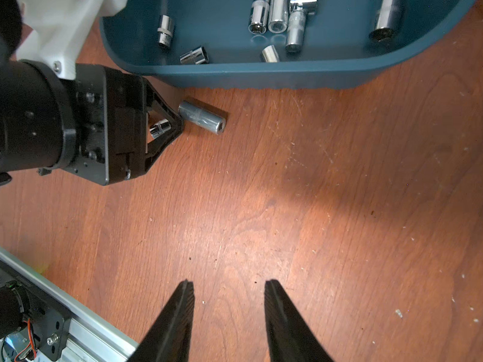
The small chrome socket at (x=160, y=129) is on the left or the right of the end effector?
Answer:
left
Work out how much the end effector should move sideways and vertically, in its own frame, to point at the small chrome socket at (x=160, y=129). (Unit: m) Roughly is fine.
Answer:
left: 0.08; up: 0.04
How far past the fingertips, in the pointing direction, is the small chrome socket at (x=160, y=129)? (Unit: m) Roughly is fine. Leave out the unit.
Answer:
0.15
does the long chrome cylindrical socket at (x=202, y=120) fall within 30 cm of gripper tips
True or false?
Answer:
true
